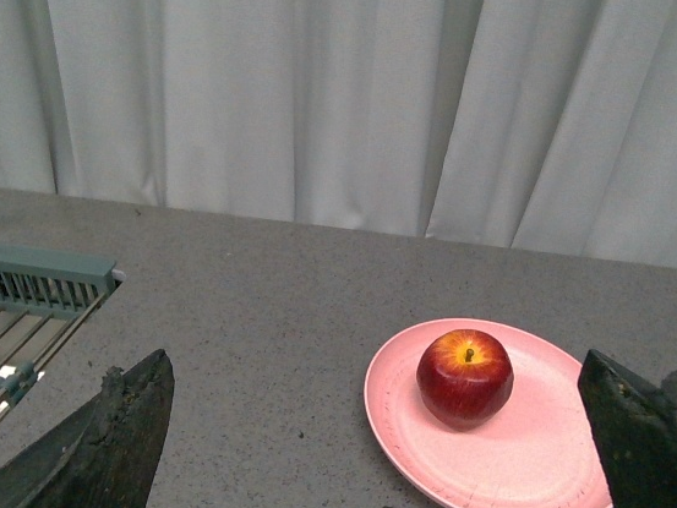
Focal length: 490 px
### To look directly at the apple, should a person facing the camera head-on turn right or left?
left

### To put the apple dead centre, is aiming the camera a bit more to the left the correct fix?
no

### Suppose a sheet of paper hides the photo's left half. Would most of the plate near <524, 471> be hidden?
no

